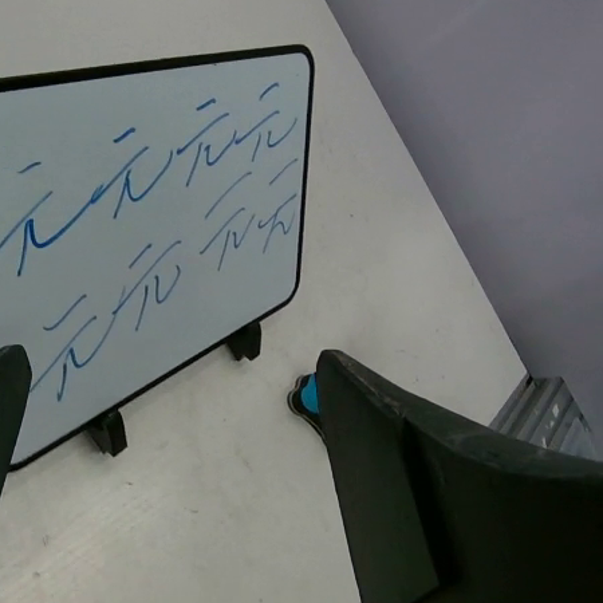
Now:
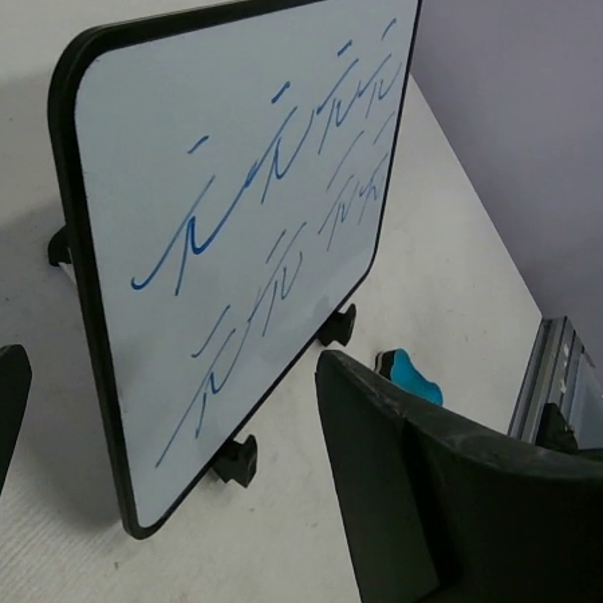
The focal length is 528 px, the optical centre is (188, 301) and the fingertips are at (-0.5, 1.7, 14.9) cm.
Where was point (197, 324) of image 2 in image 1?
[48, 303]
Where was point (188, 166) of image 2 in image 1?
[20, 182]
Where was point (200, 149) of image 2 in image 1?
[32, 171]
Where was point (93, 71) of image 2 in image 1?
out of view
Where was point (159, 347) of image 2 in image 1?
[5, 313]
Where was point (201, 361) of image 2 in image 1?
[56, 335]
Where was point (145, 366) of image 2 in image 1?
out of view
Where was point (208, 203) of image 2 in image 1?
[47, 210]
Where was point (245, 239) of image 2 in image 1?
[98, 244]
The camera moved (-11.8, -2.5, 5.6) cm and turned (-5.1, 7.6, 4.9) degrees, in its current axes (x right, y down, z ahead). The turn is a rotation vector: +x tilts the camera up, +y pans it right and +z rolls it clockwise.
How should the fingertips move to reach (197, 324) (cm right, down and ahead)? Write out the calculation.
In image 1: (48, 303)
Lens distortion: small
With the camera's turn undone = (48, 303) rotated by (5.1, -7.6, -4.9) degrees = (-32, 271)
Parallax in x = -32 - 197 = -229 px
Pixels from centre = -32 - 188 = -220 px
Depth = (focal length · move right - pixels from centre · move ahead) / parallax = (528 · (-11.8) - (-220) · 5.6) / (-229) = (-6230.4 - (-1232)) / (-229) = -4998.4 / (-229) = 21.8 cm
Right of the camera = (x - centre x) · depth / focal length = (197 - 188) · 21.8 / 528 = 0.4 cm
Down from the camera = (y - centre y) · depth / focal length = (324 - 301) · 21.8 / 528 = 0.9 cm
Offset = (right, down, depth) - fingertips = (0.4, 0.9, 21.8) - (-0.5, 1.7, 14.9) = (0.9, -0.8, 6.9) cm
Is that point where the fingertips would close? no
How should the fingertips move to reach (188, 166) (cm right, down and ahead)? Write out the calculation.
In image 1: (20, 182)
Lens distortion: small
With the camera's turn undone = (20, 182) rotated by (5.1, -7.6, -4.9) degrees = (-79, 143)
Parallax in x = -79 - 188 = -267 px
Pixels from centre = -79 - 188 = -267 px
Depth = (focal length · move right - pixels from centre · move ahead) / parallax = (528 · (-11.8) - (-267) · 5.6) / (-267) = (-6230.4 - (-1495.2)) / (-267) = -4735.2 / (-267) = 17.7 cm
Right of the camera = (x - centre x) · depth / focal length = (188 - 188) · 17.7 / 528 = 0.0 cm
Down from the camera = (y - centre y) · depth / focal length = (166 - 301) · 17.7 / 528 = -4.5 cm
Offset = (right, down, depth) - fingertips = (0.0, -4.5, 17.7) - (-0.5, 1.7, 14.9) = (0.5, -6.2, 2.8) cm
Is that point where the fingertips would close? no
